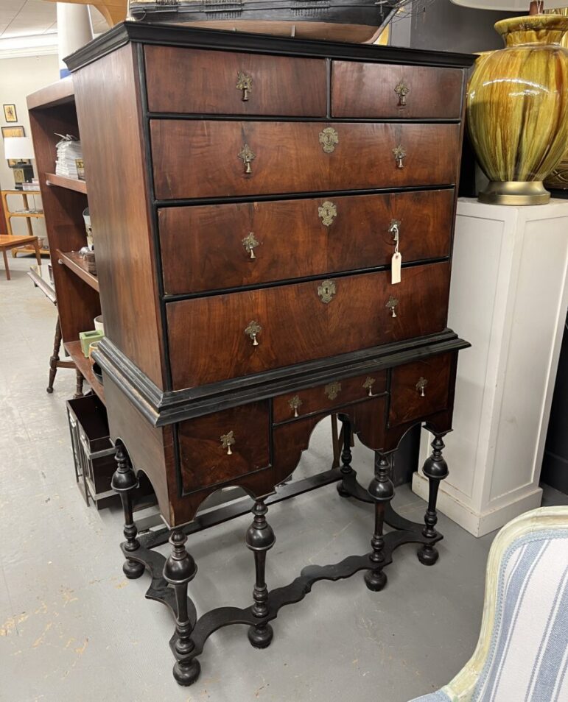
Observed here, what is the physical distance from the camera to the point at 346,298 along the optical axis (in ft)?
5.11

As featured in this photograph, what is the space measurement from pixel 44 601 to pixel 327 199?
154cm

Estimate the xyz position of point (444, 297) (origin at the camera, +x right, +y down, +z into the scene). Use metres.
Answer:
(0.48, -0.16, 1.77)

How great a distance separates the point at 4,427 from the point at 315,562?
1892 mm

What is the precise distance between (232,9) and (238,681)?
170 centimetres

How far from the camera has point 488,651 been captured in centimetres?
98

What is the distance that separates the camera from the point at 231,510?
6.83ft

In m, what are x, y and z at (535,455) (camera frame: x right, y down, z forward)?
(0.95, 0.40, 2.23)

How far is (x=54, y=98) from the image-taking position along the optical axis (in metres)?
2.17

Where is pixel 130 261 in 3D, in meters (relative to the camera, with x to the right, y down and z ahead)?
(-0.37, -0.21, 1.41)

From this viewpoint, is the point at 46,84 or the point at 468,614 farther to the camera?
the point at 46,84

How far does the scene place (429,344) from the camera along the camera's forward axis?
1.75 m

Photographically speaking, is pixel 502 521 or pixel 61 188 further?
pixel 61 188

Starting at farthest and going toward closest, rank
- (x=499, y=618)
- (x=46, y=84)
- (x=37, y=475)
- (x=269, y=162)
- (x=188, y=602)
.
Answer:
(x=46, y=84) → (x=37, y=475) → (x=188, y=602) → (x=269, y=162) → (x=499, y=618)

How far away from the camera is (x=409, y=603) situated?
1.88 m

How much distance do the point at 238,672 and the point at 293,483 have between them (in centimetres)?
75

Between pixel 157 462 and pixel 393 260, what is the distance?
2.65 ft

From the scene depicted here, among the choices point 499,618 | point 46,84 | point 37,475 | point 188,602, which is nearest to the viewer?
point 499,618

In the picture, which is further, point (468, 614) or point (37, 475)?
point (37, 475)

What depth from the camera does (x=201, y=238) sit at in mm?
1287

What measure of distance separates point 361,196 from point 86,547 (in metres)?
1.59

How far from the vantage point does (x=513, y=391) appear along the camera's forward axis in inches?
80.8

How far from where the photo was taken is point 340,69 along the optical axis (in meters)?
1.38
